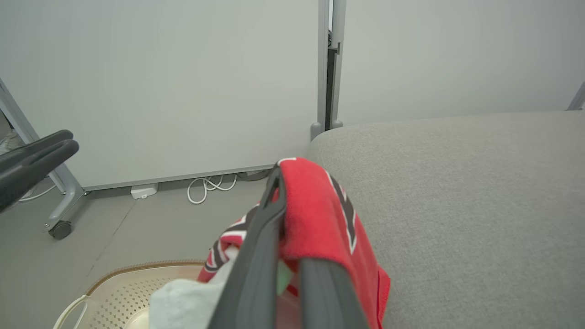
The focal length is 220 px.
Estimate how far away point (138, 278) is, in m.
0.48
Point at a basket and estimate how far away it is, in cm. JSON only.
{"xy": [116, 297], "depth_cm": 47.9}
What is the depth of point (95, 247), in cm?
70.2
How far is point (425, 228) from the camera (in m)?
0.27
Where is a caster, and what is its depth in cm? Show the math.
Position in the image: (61, 229)
Endpoints: (54, 237), (69, 221)
Apparent size = sqrt((69 - 54)**2 + (237 - 221)**2) = 22 px
Real size ~ 6.8 cm
Depth = focal length * real size / apparent size = 220 * 6.8 / 22 = 68.0 cm
